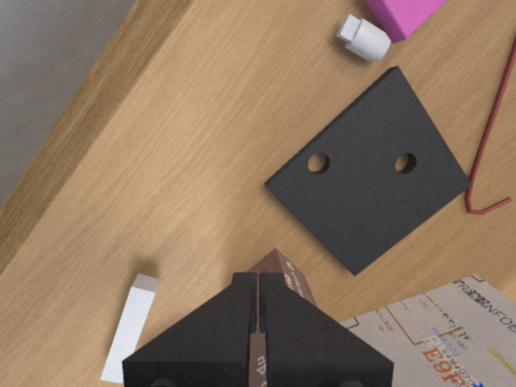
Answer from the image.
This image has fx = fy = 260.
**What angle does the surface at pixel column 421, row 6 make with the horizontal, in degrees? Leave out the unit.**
0

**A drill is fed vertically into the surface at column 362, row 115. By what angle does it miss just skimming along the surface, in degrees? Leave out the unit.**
90

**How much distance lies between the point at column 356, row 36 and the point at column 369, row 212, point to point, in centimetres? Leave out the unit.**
12.7

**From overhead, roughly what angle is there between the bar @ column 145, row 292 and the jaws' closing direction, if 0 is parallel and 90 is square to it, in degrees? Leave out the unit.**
67

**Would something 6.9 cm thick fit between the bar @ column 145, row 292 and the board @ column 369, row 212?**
Yes

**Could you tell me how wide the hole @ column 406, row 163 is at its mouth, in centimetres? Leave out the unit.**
1.7

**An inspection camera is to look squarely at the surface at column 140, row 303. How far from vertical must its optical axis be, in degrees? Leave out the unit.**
0

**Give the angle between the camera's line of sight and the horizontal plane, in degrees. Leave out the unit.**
70

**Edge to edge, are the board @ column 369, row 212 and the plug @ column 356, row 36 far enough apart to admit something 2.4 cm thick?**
No

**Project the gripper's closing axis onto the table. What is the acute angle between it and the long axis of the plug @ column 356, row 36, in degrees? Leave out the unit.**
24

